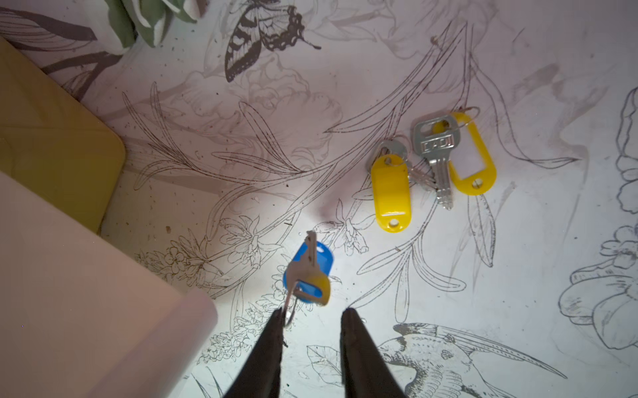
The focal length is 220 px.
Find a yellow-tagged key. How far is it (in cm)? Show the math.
Pixel: (390, 184)
Edge pixels: (387, 154), (396, 232)
Size in the image = sqrt((396 - 387)**2 + (232 - 154)**2) = 79 px
Real size ~ 4.8 cm
Depth = focal length * real size / size in the image = 220 * 4.8 / 79 = 13.4 cm
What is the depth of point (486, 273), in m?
0.15
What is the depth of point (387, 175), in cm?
14.2
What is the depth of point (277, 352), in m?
0.08
